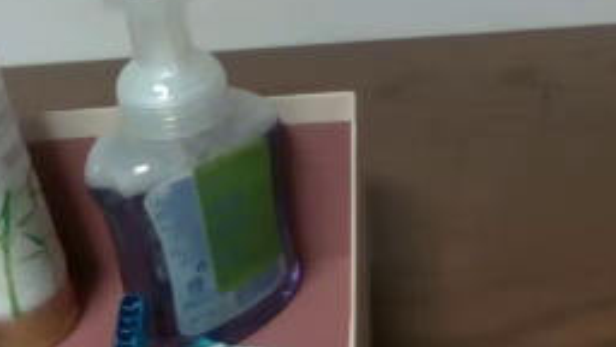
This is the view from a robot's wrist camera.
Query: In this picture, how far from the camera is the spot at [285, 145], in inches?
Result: 13.7 in
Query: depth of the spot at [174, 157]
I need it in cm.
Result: 28.6 cm
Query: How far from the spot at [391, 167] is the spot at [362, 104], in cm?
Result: 8.1 cm
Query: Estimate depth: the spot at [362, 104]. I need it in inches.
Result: 20.6 in
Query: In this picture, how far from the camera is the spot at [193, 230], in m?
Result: 0.304 m
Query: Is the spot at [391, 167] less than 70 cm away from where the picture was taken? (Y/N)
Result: Y
